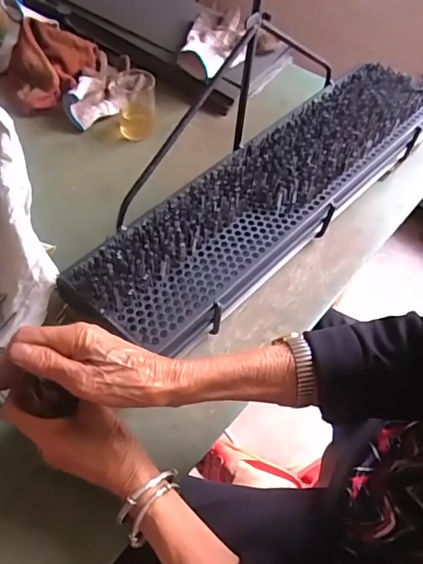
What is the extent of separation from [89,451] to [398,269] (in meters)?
1.210

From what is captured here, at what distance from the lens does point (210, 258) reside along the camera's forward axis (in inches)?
20.01

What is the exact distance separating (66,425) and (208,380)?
12.8cm

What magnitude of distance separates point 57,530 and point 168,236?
30.6 cm

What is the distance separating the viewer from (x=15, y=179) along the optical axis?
2.031 feet

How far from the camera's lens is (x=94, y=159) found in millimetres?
702

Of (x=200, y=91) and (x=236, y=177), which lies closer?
(x=236, y=177)

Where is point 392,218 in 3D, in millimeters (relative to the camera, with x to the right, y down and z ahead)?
(250, -86, 672)

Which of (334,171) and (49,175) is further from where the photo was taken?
(49,175)

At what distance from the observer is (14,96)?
2.498ft

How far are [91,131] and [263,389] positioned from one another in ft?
1.722

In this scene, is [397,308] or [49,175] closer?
[49,175]

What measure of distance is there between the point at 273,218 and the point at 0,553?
0.438 meters

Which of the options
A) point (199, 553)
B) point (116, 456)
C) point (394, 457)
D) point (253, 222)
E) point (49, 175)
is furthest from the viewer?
point (49, 175)

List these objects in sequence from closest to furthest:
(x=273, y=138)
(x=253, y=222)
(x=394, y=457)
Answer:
(x=394, y=457), (x=253, y=222), (x=273, y=138)

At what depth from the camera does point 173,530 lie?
1.136 feet

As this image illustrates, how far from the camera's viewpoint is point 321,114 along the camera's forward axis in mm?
645

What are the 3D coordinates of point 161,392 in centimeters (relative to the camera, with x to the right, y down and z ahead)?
(-4.0, 8.6, 35.2)

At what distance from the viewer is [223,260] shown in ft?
1.665

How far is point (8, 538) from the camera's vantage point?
385mm

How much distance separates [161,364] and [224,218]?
0.762 feet

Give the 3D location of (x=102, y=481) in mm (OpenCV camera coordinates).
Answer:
(-93, 170, 377)

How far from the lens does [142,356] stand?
358mm
